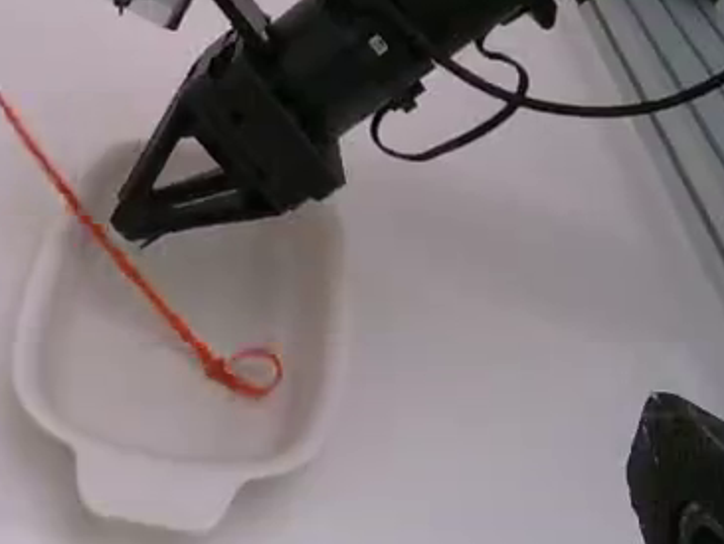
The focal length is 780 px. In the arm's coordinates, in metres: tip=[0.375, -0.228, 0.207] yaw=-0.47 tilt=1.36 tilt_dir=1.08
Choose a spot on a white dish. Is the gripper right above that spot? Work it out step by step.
White dish: at (181, 489)
Where the gripper would land: below the image
Gap right in the image ≈ -0.003 m
Gap up in the image ≈ 0.096 m
Image right, in the arm's axes = (cos(yaw), sin(yaw)) = (cos(-0.47), sin(-0.47)) = (0.892, -0.453)
Image up, in the arm's axes = (-sin(yaw), cos(yaw)) = (0.453, 0.892)
Move = gap right * image right + gap up * image up = -0.003 * (0.892, -0.453) + 0.096 * (0.453, 0.892) = (0.041, 0.087) m
Target = tip + move = (0.375, -0.228) + (0.041, 0.087) = (0.416, -0.141) m
Distance to move = sqrt(0.041^2 + 0.087^2) = 0.096 m
Lined up (within 0.02 m)? 0.096 >= 0.02, so no
